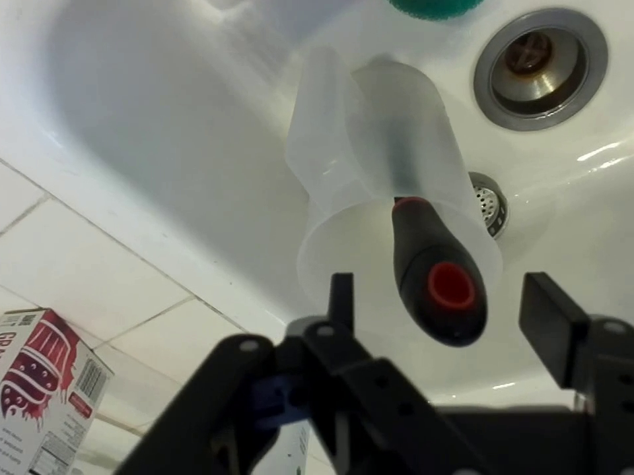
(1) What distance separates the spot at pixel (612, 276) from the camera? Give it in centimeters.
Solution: It's roughly 39.6 centimeters from the lens.
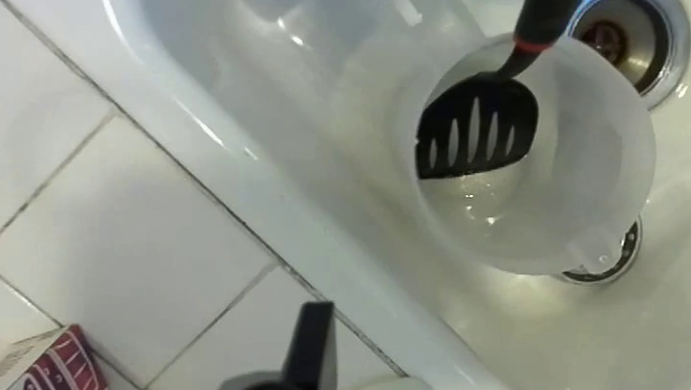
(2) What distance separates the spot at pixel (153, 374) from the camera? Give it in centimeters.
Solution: It's roughly 40.4 centimeters from the lens.
